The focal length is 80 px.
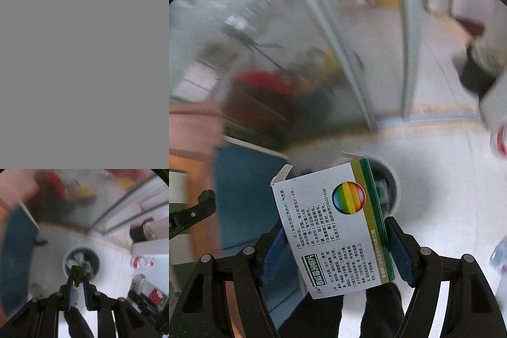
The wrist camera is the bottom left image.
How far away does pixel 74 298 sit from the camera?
0.749m

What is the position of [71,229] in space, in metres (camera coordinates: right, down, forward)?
(-0.125, -0.231, 0.747)

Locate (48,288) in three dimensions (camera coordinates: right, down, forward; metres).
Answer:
(-0.350, 0.351, 0.673)

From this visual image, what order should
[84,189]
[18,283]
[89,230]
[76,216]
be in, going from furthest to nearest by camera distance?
[89,230] → [76,216] → [18,283] → [84,189]

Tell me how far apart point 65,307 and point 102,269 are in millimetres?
832

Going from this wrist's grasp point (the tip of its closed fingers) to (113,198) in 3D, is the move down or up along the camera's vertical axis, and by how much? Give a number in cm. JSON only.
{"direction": "up", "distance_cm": 29.2}

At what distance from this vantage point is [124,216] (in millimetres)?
429

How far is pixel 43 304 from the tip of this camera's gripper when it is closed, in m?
0.076

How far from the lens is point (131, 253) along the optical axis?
3.193ft

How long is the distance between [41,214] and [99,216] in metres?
0.467

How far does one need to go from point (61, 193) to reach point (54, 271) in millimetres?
642

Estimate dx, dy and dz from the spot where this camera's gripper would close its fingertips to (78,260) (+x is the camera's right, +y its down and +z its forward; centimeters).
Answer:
(-3.5, 1.1, 48.7)

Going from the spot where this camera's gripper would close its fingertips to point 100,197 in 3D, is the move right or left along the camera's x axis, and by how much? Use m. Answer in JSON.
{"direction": "right", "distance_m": 0.090}

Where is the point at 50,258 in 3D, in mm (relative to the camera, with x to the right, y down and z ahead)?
(-317, 44, 698)

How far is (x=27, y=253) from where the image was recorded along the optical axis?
0.444 meters

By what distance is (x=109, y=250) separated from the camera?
2.909ft

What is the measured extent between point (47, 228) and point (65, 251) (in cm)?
29.7

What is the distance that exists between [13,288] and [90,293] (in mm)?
453

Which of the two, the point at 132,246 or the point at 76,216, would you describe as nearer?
the point at 76,216

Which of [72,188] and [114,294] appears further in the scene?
[114,294]

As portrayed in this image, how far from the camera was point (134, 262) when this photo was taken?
2.900ft

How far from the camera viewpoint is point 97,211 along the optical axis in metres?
0.421

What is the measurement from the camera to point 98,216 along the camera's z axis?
0.469 meters

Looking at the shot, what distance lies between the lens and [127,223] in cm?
47.9

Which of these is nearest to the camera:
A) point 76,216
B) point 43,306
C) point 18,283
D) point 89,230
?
point 43,306

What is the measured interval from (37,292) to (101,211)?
34.76 inches

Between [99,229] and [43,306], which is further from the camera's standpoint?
[99,229]
